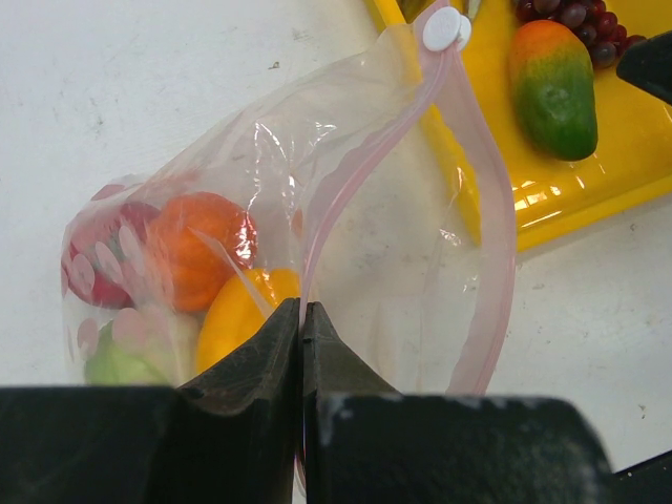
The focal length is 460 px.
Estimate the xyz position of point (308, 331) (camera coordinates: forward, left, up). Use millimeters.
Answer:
(118, 7, -21)

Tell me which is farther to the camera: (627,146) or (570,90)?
(627,146)

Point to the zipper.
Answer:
(497, 242)

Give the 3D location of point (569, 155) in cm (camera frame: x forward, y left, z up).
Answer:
(37.1, -18.8, 7.7)

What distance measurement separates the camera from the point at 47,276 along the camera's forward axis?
358 millimetres

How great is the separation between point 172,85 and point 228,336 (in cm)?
25.2

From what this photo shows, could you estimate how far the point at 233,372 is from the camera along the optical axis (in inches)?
3.35

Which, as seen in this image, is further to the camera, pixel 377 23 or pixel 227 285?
pixel 377 23

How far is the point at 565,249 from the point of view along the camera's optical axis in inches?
15.46

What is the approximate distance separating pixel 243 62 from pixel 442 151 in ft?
0.636

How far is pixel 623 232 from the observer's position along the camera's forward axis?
39.9 cm

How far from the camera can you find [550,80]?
0.363 m

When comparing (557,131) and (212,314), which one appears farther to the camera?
(557,131)

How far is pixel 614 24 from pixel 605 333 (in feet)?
0.854

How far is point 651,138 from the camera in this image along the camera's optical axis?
0.414 m

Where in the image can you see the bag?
(370, 159)

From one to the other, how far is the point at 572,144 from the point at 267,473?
14.75 inches

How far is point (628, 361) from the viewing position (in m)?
0.378

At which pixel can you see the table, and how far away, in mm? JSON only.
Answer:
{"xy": [36, 105], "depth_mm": 384}

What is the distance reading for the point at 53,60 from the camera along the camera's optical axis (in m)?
0.393
